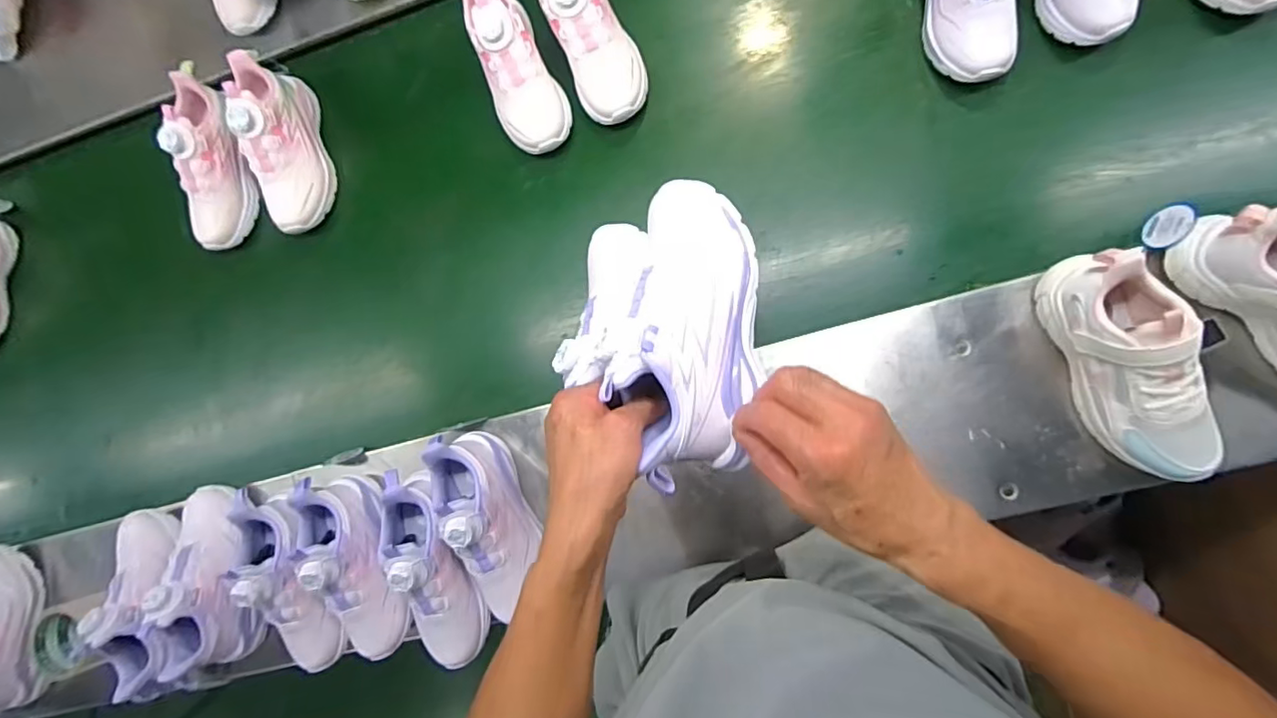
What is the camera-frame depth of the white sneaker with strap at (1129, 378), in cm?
53.5
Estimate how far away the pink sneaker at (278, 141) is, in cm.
73.2
